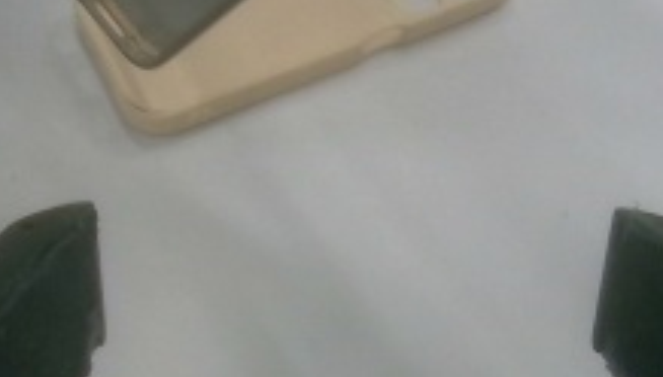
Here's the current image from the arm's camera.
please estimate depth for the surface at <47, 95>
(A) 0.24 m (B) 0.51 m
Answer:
A
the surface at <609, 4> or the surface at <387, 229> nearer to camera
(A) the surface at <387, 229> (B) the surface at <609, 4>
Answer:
A
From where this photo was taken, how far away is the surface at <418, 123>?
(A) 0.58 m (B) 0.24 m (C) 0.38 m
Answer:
B
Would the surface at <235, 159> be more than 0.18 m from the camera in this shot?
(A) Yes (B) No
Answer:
A
